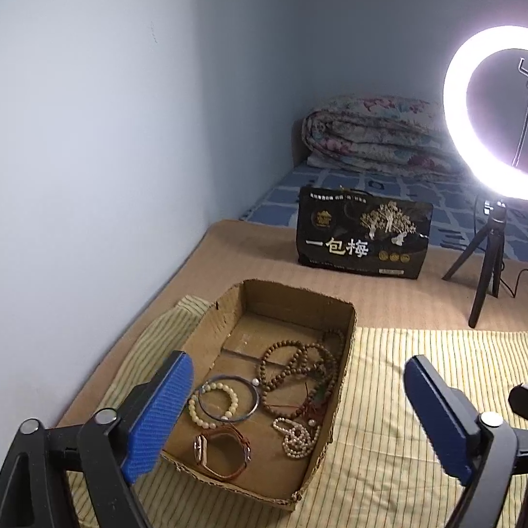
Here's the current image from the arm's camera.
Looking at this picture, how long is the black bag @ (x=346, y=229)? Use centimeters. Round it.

23 centimetres

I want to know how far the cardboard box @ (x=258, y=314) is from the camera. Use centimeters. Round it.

43 centimetres

